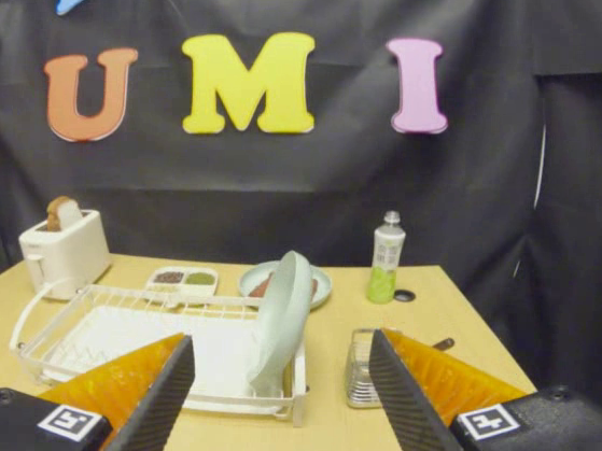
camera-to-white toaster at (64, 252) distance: 0.546m
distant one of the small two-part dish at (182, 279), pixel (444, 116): pixel (444, 116)
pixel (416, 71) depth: 0.802m
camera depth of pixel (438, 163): 0.895m
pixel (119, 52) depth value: 0.717m
